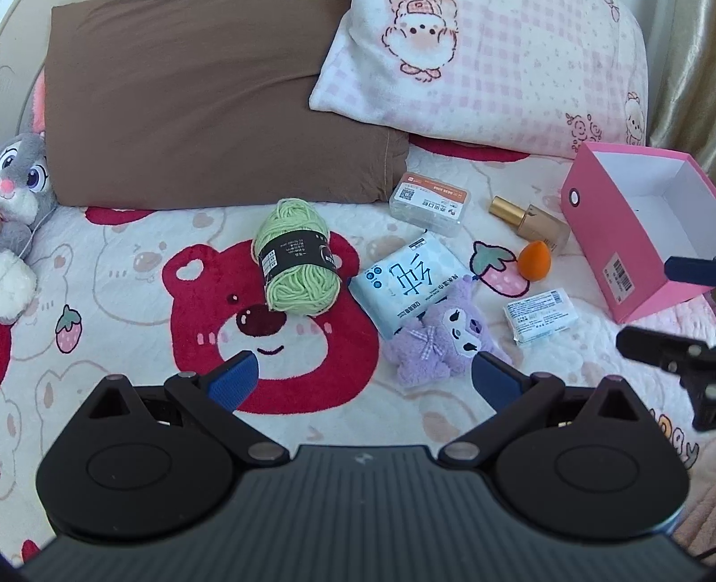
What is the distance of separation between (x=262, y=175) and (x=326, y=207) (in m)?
0.093

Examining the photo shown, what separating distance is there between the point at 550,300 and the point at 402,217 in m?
0.201

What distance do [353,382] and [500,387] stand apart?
219 mm

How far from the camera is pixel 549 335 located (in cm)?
31.7

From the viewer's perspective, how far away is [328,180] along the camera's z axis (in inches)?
16.11

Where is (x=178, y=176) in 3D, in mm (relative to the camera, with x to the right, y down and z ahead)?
(-253, -137, 399)

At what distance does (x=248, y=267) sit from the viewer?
0.382 metres

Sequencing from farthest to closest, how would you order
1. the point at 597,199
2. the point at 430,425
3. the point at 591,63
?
the point at 591,63
the point at 597,199
the point at 430,425

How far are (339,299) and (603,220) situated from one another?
32.8 centimetres

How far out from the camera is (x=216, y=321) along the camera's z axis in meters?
0.344

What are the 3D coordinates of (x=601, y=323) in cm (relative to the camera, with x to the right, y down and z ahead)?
(28.3, 5.5, 31.8)

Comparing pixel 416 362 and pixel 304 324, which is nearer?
pixel 416 362

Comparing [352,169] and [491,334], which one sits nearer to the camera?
[491,334]

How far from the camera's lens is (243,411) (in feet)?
0.951

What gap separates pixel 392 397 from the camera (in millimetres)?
299

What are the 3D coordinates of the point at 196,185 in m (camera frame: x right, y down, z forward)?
(-0.225, -0.123, 0.406)

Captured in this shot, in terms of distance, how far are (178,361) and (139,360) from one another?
5.8cm

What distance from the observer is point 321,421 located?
11.26 inches

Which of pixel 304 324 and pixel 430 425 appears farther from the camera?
pixel 304 324

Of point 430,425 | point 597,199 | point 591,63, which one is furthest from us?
point 591,63

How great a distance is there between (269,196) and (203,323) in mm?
182

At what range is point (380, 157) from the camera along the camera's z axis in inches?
16.21

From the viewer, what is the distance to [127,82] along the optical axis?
32.8 centimetres
